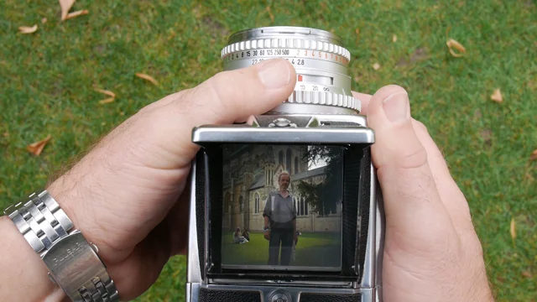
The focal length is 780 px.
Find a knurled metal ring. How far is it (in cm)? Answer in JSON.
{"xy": [286, 44], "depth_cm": 38.1}
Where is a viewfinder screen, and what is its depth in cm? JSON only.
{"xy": [282, 206], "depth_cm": 35.6}
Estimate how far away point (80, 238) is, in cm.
40.1
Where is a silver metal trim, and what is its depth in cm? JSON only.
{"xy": [281, 135], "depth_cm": 32.3}
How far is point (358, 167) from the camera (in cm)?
34.8
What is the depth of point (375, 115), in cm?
38.7
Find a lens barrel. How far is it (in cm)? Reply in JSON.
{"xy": [307, 63], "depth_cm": 38.3}
